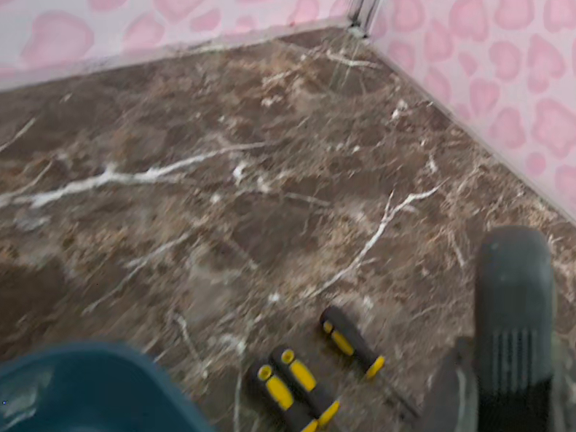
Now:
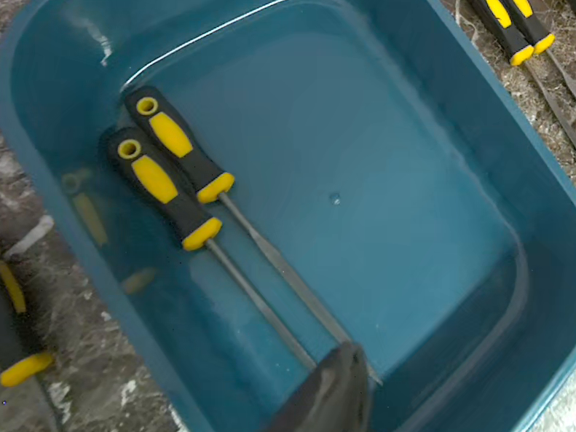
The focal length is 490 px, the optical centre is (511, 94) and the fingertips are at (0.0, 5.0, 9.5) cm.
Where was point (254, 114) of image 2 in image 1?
out of view
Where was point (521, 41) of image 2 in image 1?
[305, 417]
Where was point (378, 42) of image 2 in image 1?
out of view
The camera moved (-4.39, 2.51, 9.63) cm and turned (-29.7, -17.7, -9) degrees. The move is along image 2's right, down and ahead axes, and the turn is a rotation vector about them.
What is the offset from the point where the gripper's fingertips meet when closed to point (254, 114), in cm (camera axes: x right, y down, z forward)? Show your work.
In image 1: out of view, so can't triangulate
Depth by eye ≈ 25.8 cm
Right of the camera = (x - centre x) * depth / focal length = (254 - 511) * 25.8 / 490 = -13.5 cm
Down from the camera = (y - centre y) * depth / focal length = (114 - 94) * 25.8 / 490 = 1.1 cm
Offset = (right, down, depth) - fingertips = (-13.5, 1.1, 25.8) - (0.0, 5.0, 9.5) = (-13.5, -3.9, 16.3) cm
If I closed now, would that point be between the fingertips? no
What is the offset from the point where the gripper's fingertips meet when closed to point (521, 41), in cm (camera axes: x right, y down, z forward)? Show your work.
In image 1: (305, 417)
Lens distortion: small, but non-square pixels can throw off triangulation
Depth by eye ≈ 32.1 cm
Right of the camera ≈ 0.7 cm
Down from the camera ≈ -3.3 cm
Offset = (right, down, depth) - fingertips = (0.7, -3.3, 32.1) - (0.0, 5.0, 9.5) = (0.7, -8.3, 22.6) cm
If I closed now, would that point be between the fingertips? no
